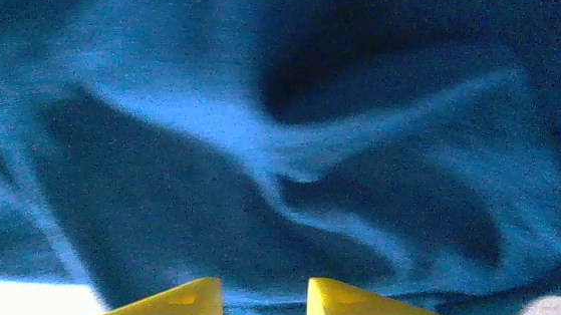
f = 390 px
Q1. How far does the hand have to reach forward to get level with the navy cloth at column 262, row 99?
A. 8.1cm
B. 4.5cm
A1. B

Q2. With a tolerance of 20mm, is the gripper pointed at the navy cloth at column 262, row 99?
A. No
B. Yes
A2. A

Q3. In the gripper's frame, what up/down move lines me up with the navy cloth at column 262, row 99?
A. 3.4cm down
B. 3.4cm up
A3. B

